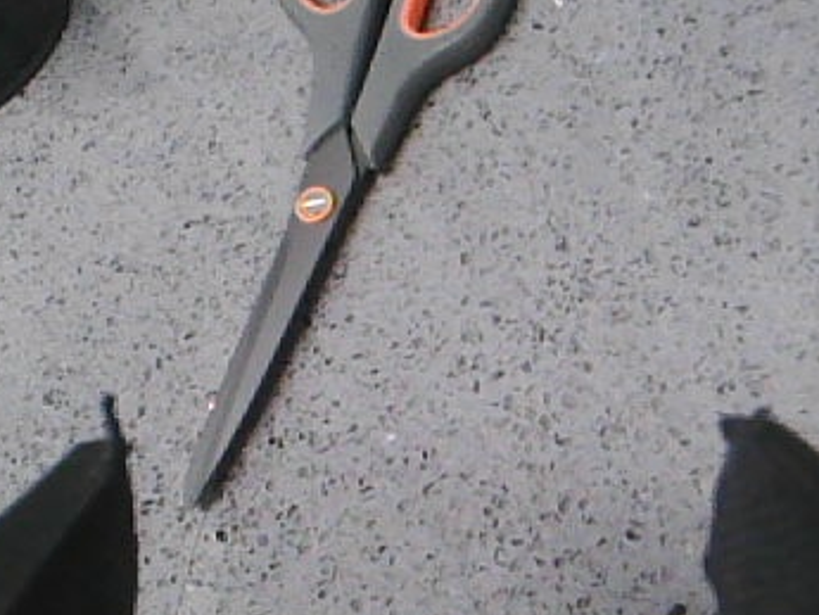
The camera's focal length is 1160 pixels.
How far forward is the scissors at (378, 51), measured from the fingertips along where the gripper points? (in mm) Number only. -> 216
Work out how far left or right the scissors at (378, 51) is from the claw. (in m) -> left by 0.012
